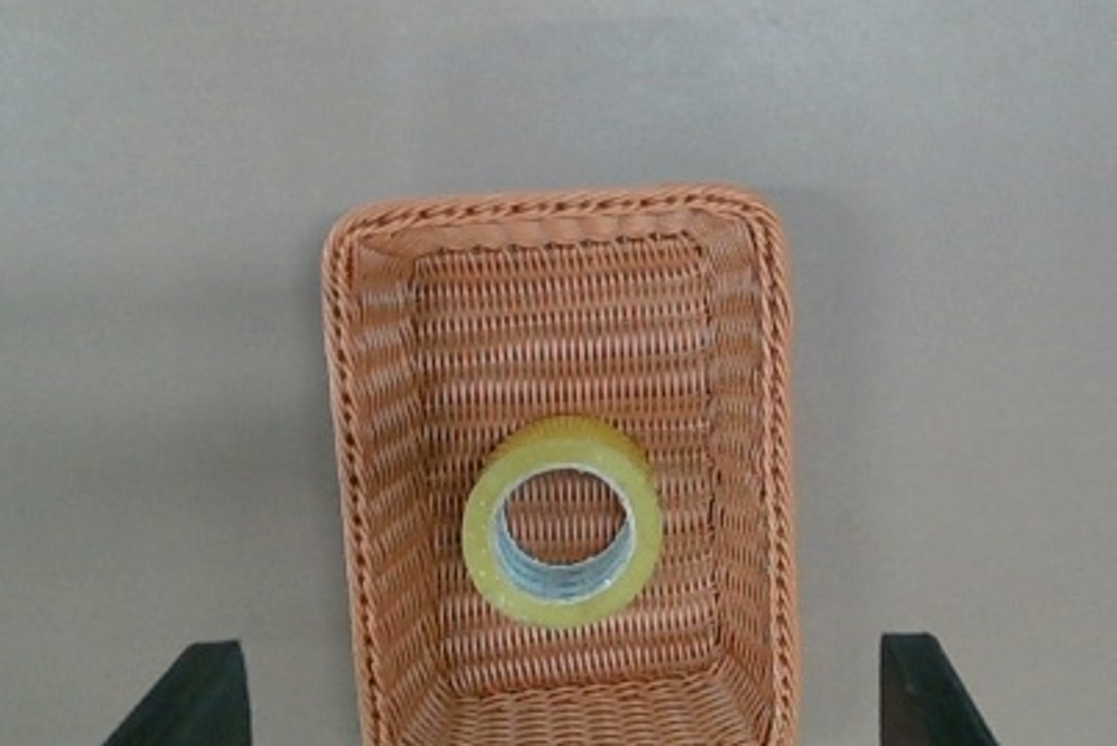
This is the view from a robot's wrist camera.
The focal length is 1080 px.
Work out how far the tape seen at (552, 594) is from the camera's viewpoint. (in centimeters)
61.4 centimeters, roughly.
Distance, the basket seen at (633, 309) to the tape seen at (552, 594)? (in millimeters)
Roughly 170 millimeters.
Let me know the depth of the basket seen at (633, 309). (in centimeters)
Its depth is about 62.2 centimeters.
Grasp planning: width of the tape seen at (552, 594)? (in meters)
I'd say 0.110 meters.
